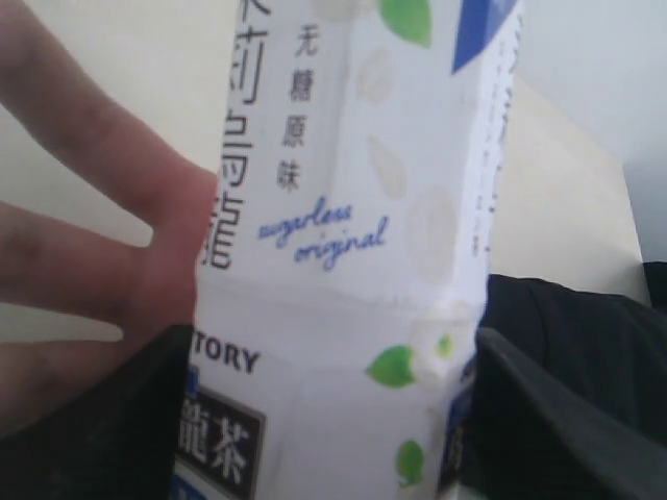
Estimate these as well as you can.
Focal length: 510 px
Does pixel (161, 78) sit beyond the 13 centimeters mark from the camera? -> Yes.
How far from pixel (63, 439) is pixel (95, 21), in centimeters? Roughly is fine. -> About 19 centimeters.
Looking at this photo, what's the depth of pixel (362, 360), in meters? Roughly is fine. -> About 0.07 meters.
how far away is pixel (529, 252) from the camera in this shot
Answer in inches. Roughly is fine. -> About 16 inches.
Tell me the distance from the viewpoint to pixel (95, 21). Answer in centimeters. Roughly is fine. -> About 21 centimeters.
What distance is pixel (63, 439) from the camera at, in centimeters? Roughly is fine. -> About 7 centimeters.
